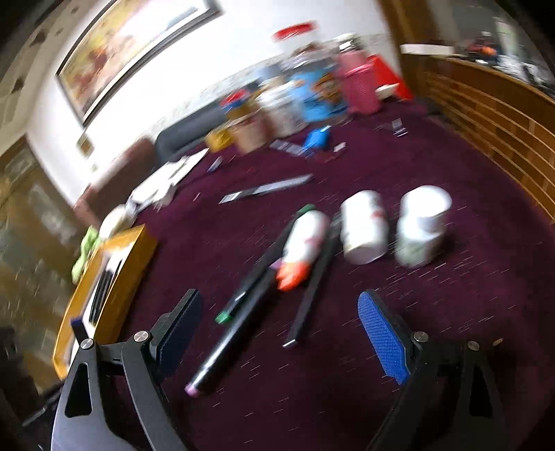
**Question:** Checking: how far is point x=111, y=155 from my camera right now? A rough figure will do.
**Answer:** approximately 68 inches

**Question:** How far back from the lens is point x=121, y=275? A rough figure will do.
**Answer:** approximately 10 inches

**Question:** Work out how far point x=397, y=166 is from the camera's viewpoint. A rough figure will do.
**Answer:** approximately 9 inches

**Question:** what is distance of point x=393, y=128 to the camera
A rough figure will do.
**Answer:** approximately 11 inches

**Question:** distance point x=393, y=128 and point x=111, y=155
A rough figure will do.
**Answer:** approximately 102 inches

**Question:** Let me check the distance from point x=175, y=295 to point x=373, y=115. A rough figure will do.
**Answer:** approximately 18 inches

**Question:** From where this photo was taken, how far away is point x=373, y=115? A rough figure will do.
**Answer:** approximately 14 inches

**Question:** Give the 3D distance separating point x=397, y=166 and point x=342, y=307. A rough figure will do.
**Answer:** approximately 8 inches

